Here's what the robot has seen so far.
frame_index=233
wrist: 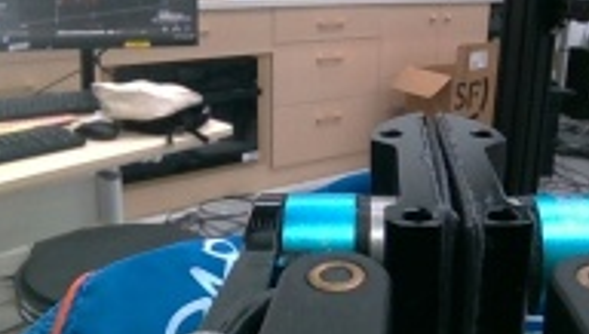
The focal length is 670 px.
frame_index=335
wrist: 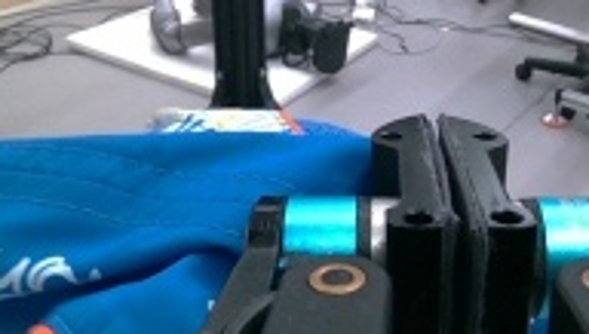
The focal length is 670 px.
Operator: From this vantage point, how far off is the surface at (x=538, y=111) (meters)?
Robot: 2.00
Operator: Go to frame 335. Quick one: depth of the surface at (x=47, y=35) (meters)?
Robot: 2.45
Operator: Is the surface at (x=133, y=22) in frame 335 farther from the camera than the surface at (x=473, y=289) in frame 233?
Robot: yes
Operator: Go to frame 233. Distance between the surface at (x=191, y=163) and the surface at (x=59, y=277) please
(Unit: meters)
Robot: 1.73
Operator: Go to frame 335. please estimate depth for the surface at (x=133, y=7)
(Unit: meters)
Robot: 2.71
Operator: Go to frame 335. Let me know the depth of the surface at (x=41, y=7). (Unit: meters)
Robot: 2.69
